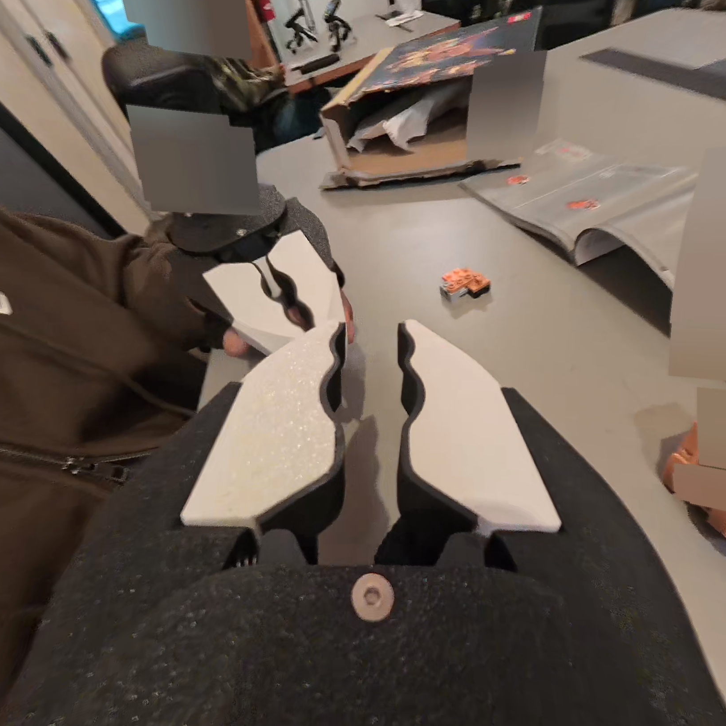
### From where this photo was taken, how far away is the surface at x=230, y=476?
7.2 centimeters.

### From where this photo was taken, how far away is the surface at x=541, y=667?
4.5 centimeters.

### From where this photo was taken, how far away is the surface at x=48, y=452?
23.6 centimeters.

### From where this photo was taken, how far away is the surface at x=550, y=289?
26.8 centimeters.

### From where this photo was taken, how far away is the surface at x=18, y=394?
23.9 centimeters.

